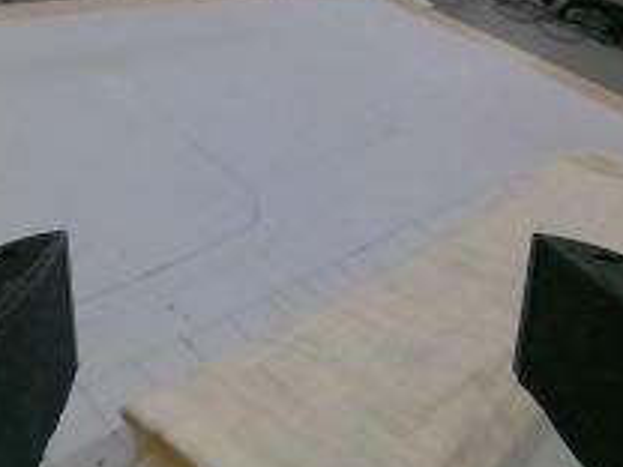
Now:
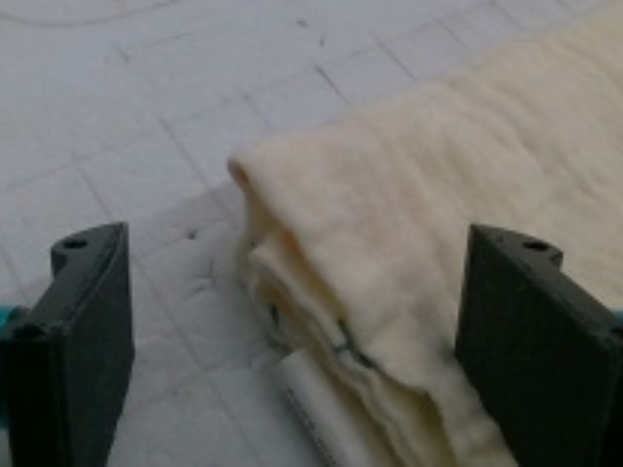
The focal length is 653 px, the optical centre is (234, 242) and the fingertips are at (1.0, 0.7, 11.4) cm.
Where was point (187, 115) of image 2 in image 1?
[94, 380]
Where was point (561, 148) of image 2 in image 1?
[342, 366]
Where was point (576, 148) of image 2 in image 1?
[351, 365]
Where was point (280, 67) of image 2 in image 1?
[157, 340]
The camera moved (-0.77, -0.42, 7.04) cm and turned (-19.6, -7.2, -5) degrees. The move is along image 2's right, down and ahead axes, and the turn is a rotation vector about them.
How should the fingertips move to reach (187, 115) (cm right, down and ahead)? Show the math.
Match in image 1: (94, 380)
Lens distortion: small
Corrected for the turn = (94, 380) rotated by (19.6, 7.2, 5) degrees = (178, 145)
Shift in y = 145 - 115 = 30 px
Pixels from centre = 145 - 242 = -97 px
Depth = (focal length · move down - pixels from centre · move ahead) / shift = (653 · (-0.42) - (-97) · 7.04) / 30 = (-274.26 - (-682.88)) / 30 = 408.62 / 30 = 13.6 cm
Right of the camera = (x - centre x) · depth / focal length = (187 - 234) · 13.6 / 653 = -1.0 cm
Down from the camera = (y - centre y) · depth / focal length = (115 - 242) · 13.6 / 653 = -2.6 cm
Offset = (right, down, depth) - fingertips = (-1.0, -2.6, 13.6) - (1.0, 0.7, 11.4) = (-2.0, -3.3, 2.2) cm
Would the fingertips close on that exact spot? no
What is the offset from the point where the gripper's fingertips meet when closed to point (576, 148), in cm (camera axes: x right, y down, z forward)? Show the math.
Match in image 1: (351, 365)
Lens distortion: small
Corrected for the turn = (351, 365) rotated by (19.6, 7.2, 5) degrees = (436, 153)
Shift in x = 436 - 576 = -140 px
Pixels from centre = 436 - 234 = 202 px
Depth = (focal length · move right - pixels from centre · move ahead) / shift = (653 · (-0.77) - 202 · 7.04) / (-140) = (-502.81 - 1422.08) / (-140) = -1924.89 / (-140) = 13.7 cm
Right of the camera = (x - centre x) · depth / focal length = (576 - 234) · 13.7 / 653 = 7.2 cm
Down from the camera = (y - centre y) · depth / focal length = (148 - 242) · 13.7 / 653 = -2.0 cm
Offset = (right, down, depth) - fingertips = (7.2, -2.0, 13.7) - (1.0, 0.7, 11.4) = (6.2, -2.7, 2.3) cm
Would the fingertips close on that exact spot? no
